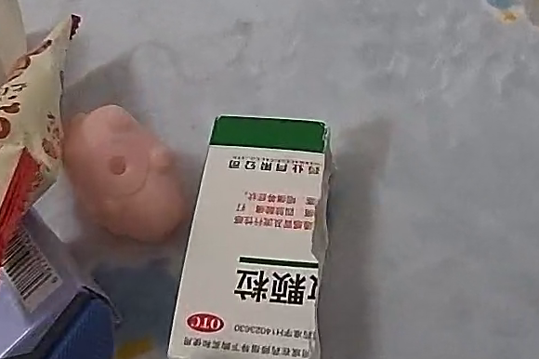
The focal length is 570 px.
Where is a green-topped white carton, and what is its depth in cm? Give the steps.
Position in the image: (255, 260)
Opposite edges: (186, 250), (324, 261)
Span in the image = √((324 - 186)² + (261 - 250)²) = 138 px
Real span ≈ 3.8 cm
Distance = focal length × real span / span in the image = 570 × 3.8 / 138 = 15.7 cm
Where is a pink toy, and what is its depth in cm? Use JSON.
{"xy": [126, 186], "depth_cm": 17.2}
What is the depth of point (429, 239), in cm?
18.2
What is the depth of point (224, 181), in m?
0.165
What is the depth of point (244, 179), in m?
0.166
